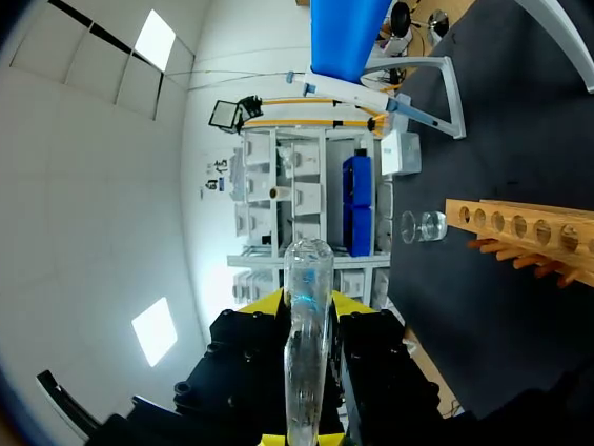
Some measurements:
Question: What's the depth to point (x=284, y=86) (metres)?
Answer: Roughly 2.178 metres.

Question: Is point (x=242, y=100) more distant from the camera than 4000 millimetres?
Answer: No.

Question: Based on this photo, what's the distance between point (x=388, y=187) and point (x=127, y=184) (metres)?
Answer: approx 2.468 metres

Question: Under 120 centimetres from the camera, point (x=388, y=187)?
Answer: No.

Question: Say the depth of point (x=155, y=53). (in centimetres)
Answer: About 141.4 centimetres from the camera.

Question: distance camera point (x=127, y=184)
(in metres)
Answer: 1.558 metres from the camera.

